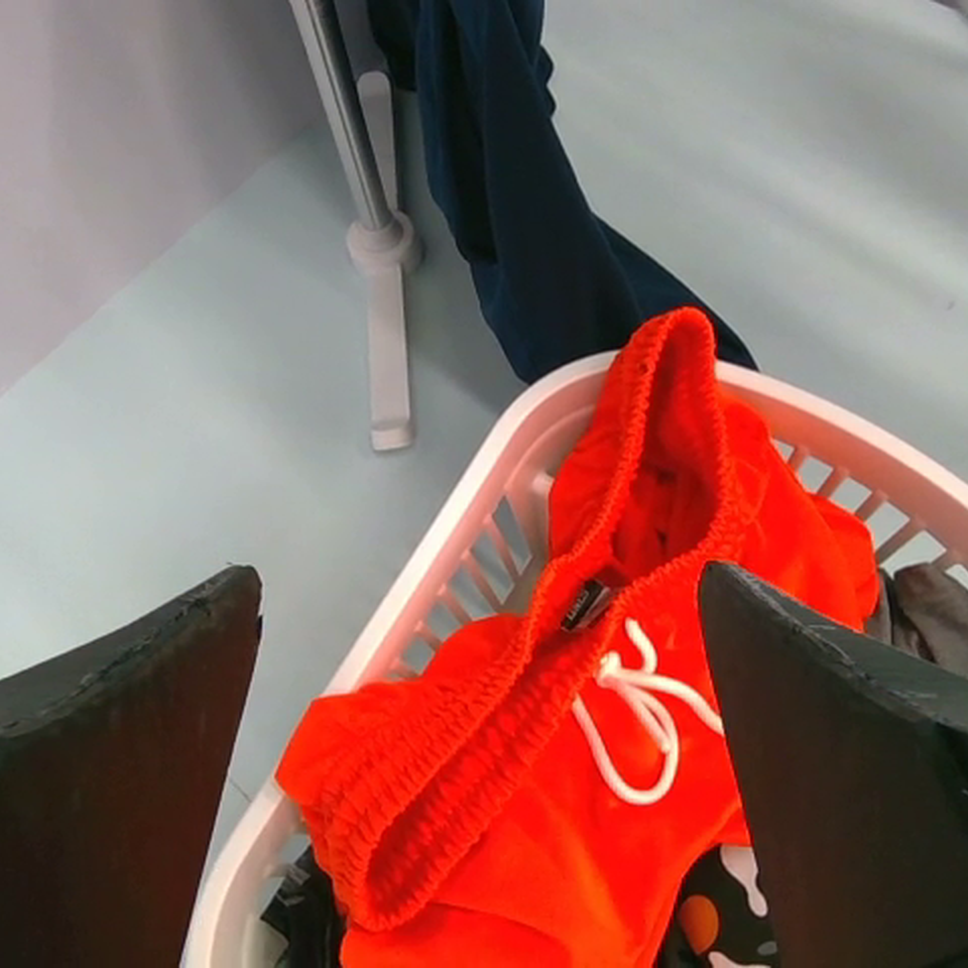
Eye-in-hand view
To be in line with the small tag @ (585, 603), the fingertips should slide 51 millimeters right.
